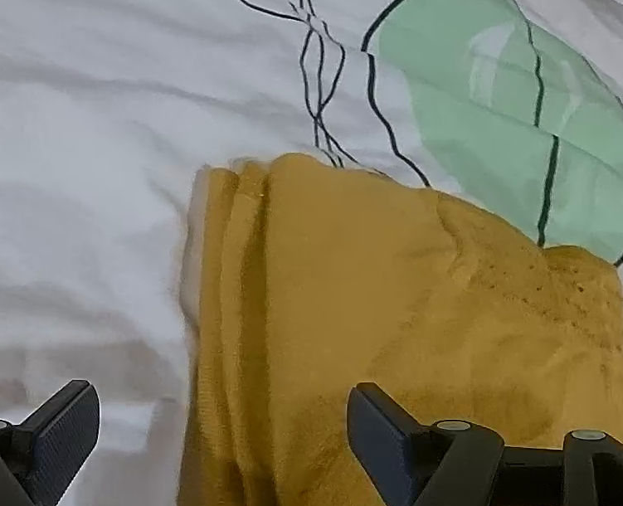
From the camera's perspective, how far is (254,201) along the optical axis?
0.770 feet

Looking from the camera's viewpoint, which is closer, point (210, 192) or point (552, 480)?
point (552, 480)

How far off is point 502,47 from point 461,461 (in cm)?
35.2

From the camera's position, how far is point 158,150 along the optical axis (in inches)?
9.10

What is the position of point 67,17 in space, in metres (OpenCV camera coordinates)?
(-0.107, -0.107, 0.249)

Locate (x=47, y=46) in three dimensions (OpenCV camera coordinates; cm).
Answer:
(-10.9, -8.9, 23.4)

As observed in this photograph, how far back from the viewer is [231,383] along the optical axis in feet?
0.631

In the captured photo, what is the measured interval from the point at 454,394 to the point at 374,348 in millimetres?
38

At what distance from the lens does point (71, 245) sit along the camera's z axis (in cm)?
19.8

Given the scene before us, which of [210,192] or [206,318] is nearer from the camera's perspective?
[206,318]

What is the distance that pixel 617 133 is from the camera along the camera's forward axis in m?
0.399

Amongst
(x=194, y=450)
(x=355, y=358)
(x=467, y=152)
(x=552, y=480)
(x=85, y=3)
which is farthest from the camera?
(x=467, y=152)

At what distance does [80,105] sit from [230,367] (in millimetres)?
113

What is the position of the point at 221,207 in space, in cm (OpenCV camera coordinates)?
(-3.4, -1.7, 23.1)

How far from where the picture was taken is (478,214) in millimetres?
281

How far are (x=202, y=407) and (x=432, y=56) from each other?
0.866 feet

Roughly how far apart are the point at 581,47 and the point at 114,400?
18.17 inches

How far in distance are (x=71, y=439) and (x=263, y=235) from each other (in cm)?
12.6

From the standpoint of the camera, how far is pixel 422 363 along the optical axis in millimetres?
230

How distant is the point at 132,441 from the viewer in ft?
0.574

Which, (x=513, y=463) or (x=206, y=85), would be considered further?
(x=206, y=85)

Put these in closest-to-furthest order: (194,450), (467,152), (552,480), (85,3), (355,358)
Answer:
(552,480)
(194,450)
(355,358)
(85,3)
(467,152)

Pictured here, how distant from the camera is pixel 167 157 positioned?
0.232 meters
